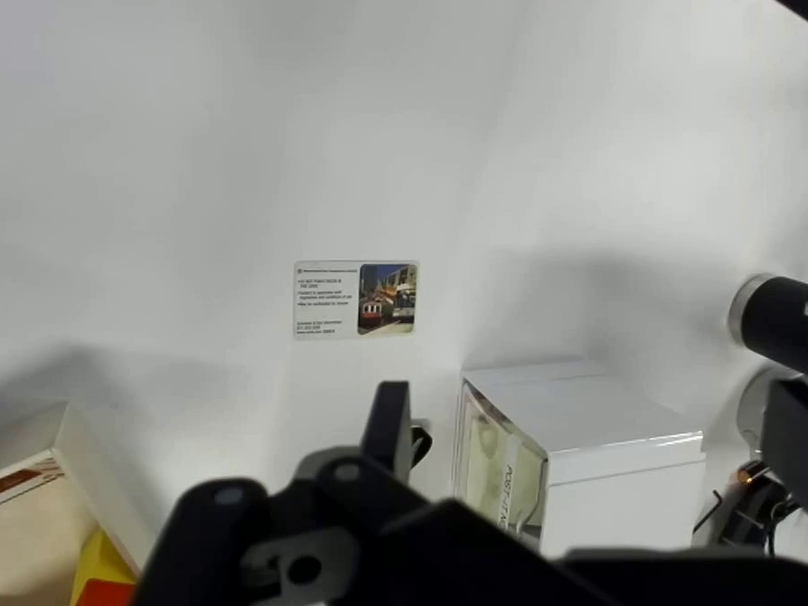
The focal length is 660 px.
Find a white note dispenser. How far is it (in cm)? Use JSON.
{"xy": [596, 437], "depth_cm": 40.1}
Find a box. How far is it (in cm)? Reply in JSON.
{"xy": [98, 499], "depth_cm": 38.0}
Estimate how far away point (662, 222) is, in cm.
52.5
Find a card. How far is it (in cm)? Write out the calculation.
Position in the image: (357, 298)
Edge pixels: (293, 299), (416, 299)
Span in the image = 416 - 293 = 123 px
Actual span ≈ 8.3 cm
Depth = focal length · actual span / span in the image = 660 · 8.3 / 123 = 44.5 cm
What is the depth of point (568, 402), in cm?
45.1
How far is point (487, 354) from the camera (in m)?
0.501
